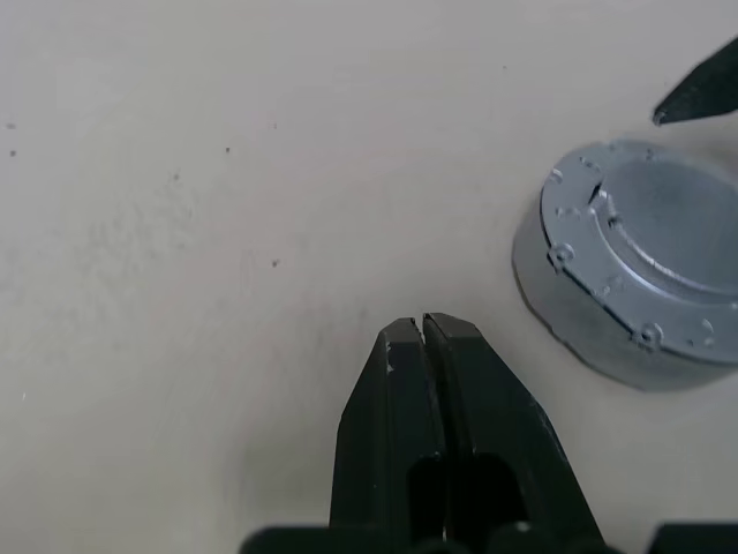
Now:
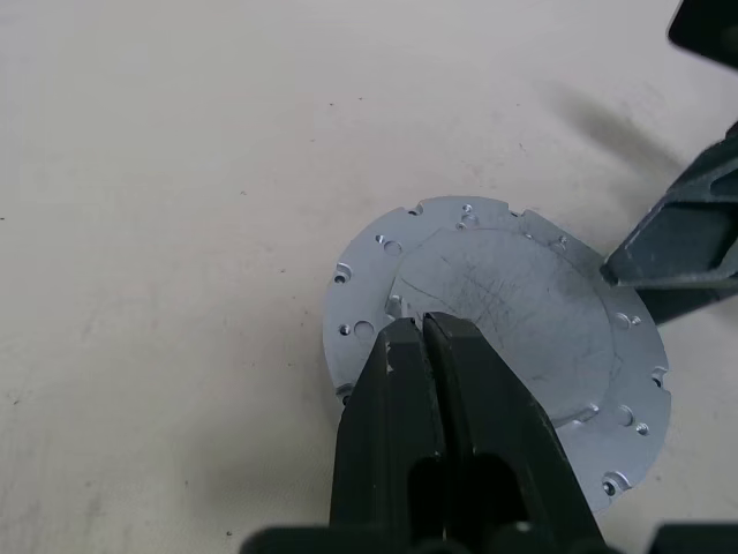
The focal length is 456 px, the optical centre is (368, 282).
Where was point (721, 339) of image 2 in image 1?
out of view
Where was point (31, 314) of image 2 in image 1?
[317, 190]
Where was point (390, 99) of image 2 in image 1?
[564, 78]
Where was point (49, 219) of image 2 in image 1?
[320, 131]
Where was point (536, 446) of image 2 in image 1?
on the gripper
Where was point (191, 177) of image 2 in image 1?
[416, 116]
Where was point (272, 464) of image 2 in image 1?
[487, 315]
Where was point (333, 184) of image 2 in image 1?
[521, 136]
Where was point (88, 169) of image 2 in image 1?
[342, 100]
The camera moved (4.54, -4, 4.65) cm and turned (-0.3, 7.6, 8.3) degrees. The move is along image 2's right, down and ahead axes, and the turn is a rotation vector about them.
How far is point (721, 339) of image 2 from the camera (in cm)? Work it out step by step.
Match in image 1: out of view, so can't triangulate
Estimated depth ≈ 16.1 cm
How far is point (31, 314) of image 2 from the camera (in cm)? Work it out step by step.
Match in image 1: (317, 190)
Lens distortion: small
With the camera's turn undone = (317, 190) rotated by (0.3, -7.6, -8.3) degrees = (241, 198)
Shift in x = 241 - 31 = 210 px
Pixels from centre = 241 - 368 = -127 px
Depth = (focal length × move right - pixels from centre × move ahead) / shift = (456 × 4.54 - (-127) × 4.65) / 210 = (2070.24 - (-590.55)) / 210 = 2660.79 / 210 = 12.7 cm
